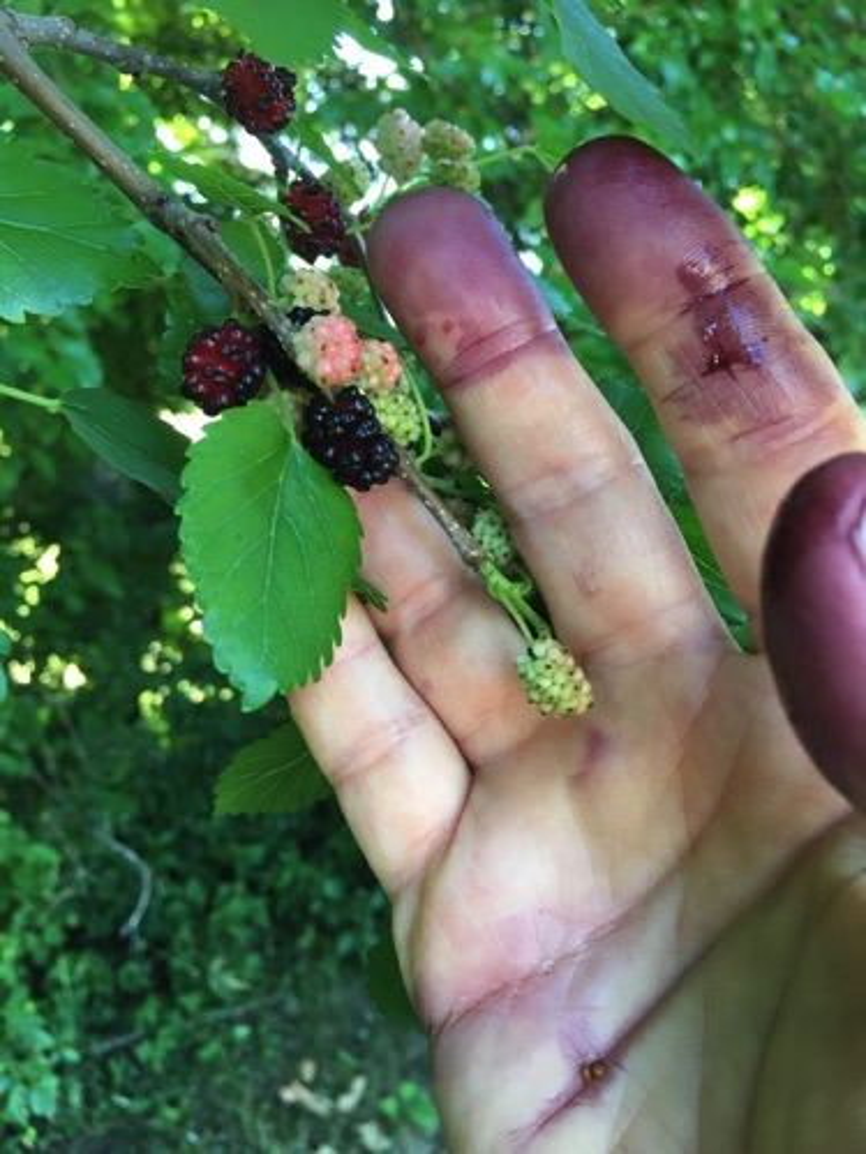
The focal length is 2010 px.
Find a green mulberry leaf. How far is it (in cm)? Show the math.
Position in the image: (266, 552)
Edges: (248, 407), (285, 691)
Span in the image = √((285 - 248)² + (691 - 407)²) = 286 px
Real span ≈ 4.4 cm
Depth = focal length × real span / span in the image = 2010 × 4.4 / 286 = 30.9 cm
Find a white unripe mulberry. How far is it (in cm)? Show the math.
Position in the image: (553, 679)
Edges: (527, 649), (583, 712)
Span in the image = √((583 - 527)² + (712 - 649)²) = 84 px
Real span ≈ 1.3 cm
Depth = focal length × real span / span in the image = 2010 × 1.3 / 84 = 31.1 cm
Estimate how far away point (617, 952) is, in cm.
32.9
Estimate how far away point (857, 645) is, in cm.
23.3
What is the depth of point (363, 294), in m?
0.361
